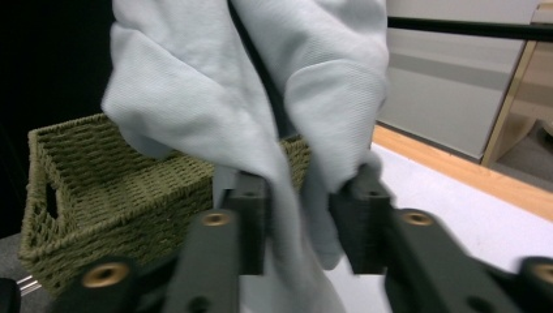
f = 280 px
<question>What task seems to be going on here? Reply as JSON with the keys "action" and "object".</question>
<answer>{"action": "picking up or moving", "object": "pale cloth"}</answer>
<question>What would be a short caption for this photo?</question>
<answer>Gripper holding pale cloth near woven basket</answer>
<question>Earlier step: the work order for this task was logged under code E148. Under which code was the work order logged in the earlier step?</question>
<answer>The work order was logged under code E148.</answer>
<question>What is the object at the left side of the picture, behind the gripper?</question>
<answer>A green woven basket</answer>
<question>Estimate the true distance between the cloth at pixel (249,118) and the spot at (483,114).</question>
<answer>approximately 1.588 m</answer>
